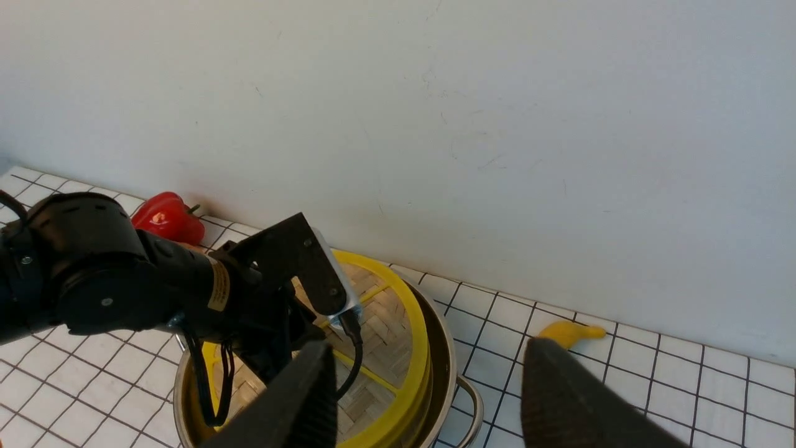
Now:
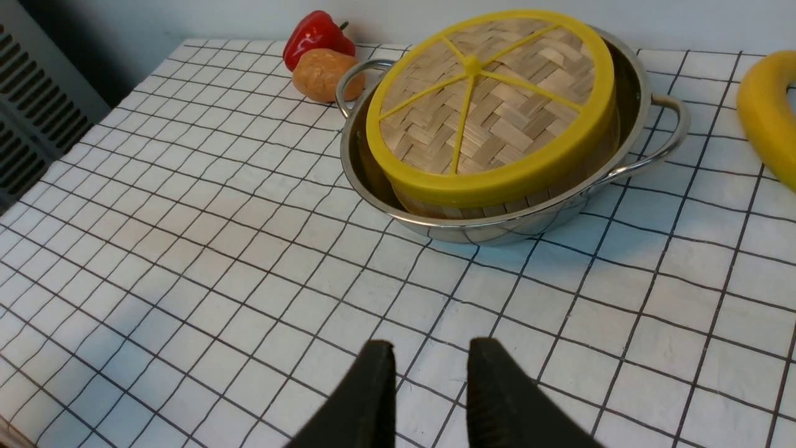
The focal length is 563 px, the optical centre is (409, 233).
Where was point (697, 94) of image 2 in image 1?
[497, 343]
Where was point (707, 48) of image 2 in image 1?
[511, 293]
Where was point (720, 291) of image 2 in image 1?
out of view
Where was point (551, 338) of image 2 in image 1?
out of view
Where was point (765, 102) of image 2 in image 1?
hidden
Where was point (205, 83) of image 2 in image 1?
hidden
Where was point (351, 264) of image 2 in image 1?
out of view
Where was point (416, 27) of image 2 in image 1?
[266, 219]
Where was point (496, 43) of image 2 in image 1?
hidden
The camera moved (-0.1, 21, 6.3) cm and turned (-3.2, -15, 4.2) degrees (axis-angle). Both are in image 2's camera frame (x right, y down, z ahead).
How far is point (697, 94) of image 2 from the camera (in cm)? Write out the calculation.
Same point in image 1: (497, 343)
Lens distortion: small
Corrected for the turn = (497, 343) rotated by (3.2, 15, -4.2) degrees = (664, 305)
Shift in y = 305 - 94 = 211 px
Pixels from centre = 305 - 233 = 72 px
Depth = (focal length · move down - pixels from centre · move ahead) / shift = (563 · 21 - 72 · 6.3) / 211 = (11823 - 453.6) / 211 = 11369.4 / 211 = 53.9 cm
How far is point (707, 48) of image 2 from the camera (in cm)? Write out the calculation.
Same point in image 1: (511, 293)
Lens distortion: small
Corrected for the turn = (511, 293) rotated by (3.2, 15, -4.2) degrees = (677, 251)
Shift in y = 251 - 48 = 203 px
Pixels from centre = 251 - 233 = 18 px
Depth = (focal length · move down - pixels from centre · move ahead) / shift = (563 · 21 - 18 · 6.3) / 203 = (11823 - 113.4) / 203 = 11709.6 / 203 = 57.7 cm
